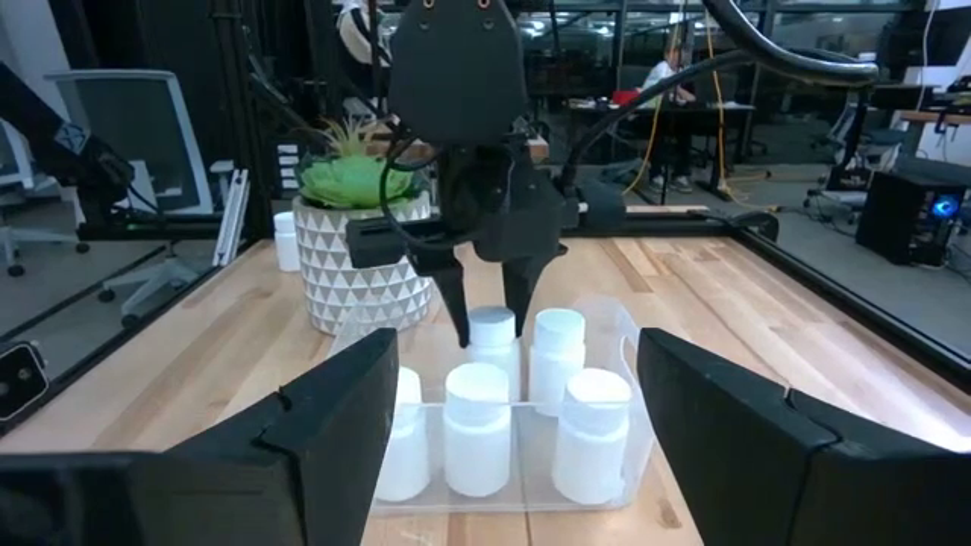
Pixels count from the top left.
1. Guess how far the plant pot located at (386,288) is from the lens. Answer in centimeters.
Approx. 46cm
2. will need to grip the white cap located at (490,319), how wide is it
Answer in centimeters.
Approx. 3cm
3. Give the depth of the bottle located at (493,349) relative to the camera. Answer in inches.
Approx. 14in
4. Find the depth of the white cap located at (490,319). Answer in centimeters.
Approx. 35cm
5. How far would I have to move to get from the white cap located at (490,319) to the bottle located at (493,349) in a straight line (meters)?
Approx. 0.02m
